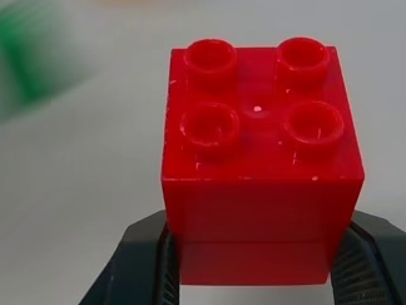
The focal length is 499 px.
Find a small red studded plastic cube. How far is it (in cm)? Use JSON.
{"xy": [259, 155], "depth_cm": 7.7}
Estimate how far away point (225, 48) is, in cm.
8.4
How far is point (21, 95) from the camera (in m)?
0.231
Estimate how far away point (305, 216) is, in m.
0.082
